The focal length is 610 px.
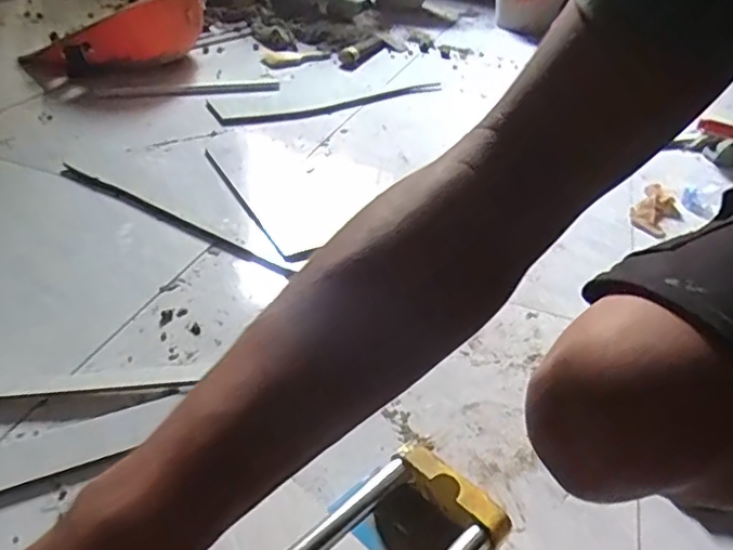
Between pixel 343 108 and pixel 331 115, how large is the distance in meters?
0.06

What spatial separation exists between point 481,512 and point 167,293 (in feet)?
1.67

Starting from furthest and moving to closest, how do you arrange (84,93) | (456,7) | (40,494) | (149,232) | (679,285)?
(456,7) → (84,93) → (149,232) → (40,494) → (679,285)

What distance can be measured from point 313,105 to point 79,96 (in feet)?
1.68

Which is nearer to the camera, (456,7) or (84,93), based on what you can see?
(84,93)

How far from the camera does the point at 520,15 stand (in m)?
2.11

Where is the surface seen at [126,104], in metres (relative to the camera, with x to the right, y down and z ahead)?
(-0.513, -0.364, 1.297)

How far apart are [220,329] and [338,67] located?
1.07 meters

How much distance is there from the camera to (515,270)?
0.991 ft

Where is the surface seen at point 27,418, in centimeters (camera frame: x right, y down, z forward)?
(-34.3, 14.5, 61.6)

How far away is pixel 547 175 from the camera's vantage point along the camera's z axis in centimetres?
28.8

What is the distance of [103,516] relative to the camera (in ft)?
0.66

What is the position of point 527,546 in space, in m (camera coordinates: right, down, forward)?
(0.150, 0.251, 0.563)

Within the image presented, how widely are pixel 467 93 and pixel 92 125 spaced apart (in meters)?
0.95

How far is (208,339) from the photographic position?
0.74 metres

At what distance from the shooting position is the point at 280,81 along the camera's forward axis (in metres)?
1.48

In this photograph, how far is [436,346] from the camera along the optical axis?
0.28 m

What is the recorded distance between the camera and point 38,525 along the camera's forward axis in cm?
53.2

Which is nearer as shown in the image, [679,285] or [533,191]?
[533,191]

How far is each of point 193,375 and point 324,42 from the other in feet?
4.53

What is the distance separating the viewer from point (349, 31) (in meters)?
1.92

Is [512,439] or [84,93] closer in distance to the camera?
[512,439]

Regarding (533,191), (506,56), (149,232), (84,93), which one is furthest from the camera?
(506,56)
